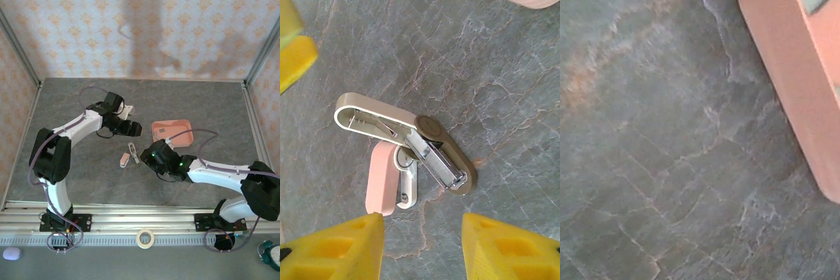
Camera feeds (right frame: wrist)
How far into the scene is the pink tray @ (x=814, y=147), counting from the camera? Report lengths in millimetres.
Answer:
188 mm.
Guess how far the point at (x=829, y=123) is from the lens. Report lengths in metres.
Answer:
0.165 m.
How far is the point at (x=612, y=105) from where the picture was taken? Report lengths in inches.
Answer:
6.5 in.
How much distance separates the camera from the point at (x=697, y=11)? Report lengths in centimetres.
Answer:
18.1 cm.
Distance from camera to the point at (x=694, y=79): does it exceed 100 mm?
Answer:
Yes.
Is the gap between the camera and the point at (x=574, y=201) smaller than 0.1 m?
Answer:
No.
